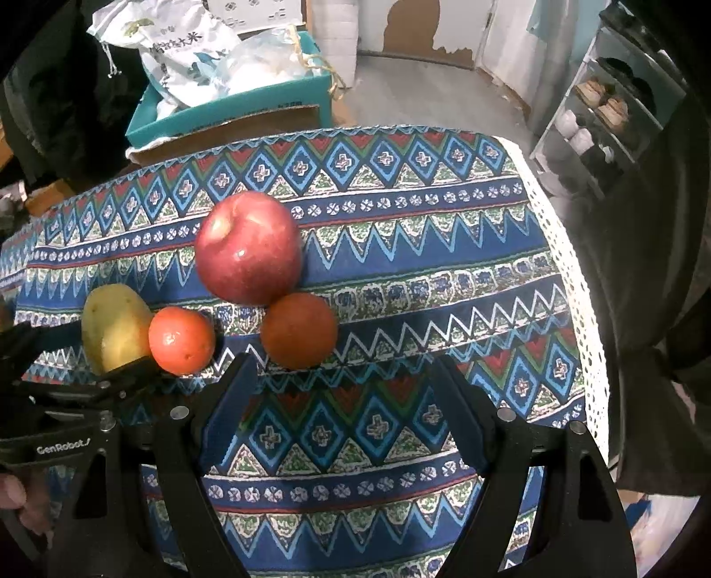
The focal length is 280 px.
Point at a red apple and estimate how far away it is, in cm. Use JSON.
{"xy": [249, 246], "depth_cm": 13.9}
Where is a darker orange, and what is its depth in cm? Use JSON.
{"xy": [299, 331], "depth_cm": 14.7}
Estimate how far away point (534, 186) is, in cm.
20.5
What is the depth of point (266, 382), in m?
0.171
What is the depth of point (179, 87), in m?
0.318
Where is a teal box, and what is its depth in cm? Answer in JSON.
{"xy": [231, 110], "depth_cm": 32.8}
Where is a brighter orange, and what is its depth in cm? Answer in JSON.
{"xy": [182, 340], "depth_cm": 14.3}
